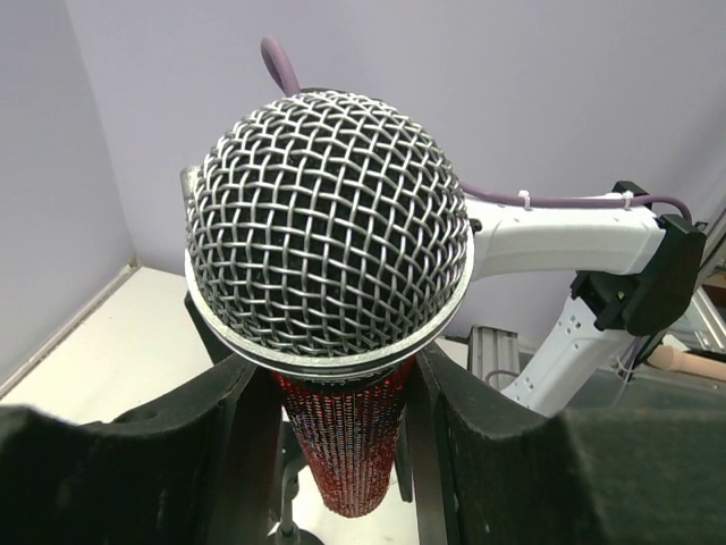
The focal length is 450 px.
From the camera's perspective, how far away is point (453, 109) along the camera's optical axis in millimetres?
658

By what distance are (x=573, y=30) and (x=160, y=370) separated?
0.800 metres

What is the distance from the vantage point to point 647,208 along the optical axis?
1.329 ft

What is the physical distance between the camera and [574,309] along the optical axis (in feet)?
1.563

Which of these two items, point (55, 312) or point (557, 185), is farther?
point (55, 312)

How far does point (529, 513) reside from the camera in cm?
4.1

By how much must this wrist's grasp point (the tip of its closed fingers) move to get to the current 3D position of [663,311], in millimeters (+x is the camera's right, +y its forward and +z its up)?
(285, 263, -13)

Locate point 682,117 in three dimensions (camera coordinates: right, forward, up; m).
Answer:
(0.432, 0.600, 0.219)

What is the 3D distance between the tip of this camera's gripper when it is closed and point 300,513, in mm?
546

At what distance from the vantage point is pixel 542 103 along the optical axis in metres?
0.626

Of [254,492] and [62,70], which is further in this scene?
[62,70]

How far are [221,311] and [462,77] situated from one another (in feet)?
2.101

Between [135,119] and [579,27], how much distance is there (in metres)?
0.718

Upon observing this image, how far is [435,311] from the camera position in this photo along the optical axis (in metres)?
0.082

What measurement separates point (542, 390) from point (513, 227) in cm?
26.4

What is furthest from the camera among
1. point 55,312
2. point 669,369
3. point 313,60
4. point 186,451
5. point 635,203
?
point 669,369

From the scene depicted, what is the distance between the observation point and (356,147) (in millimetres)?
73

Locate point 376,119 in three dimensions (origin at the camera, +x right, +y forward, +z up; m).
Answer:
(0.002, 0.077, 0.027)

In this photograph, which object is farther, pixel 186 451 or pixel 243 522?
pixel 243 522

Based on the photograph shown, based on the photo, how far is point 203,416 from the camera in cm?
7.3

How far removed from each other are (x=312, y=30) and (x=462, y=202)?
652 mm

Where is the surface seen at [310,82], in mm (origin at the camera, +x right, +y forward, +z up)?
(-86, 679, 300)

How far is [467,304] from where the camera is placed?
2.907 feet

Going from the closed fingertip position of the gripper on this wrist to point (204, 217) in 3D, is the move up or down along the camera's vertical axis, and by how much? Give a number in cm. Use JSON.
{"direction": "up", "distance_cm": 2.9}

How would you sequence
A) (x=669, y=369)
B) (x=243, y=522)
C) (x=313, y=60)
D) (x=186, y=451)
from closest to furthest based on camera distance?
(x=186, y=451)
(x=243, y=522)
(x=313, y=60)
(x=669, y=369)

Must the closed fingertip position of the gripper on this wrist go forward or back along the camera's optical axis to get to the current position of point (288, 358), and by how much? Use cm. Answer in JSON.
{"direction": "back", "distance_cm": 7.0}

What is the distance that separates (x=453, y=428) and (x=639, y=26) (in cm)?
67.3
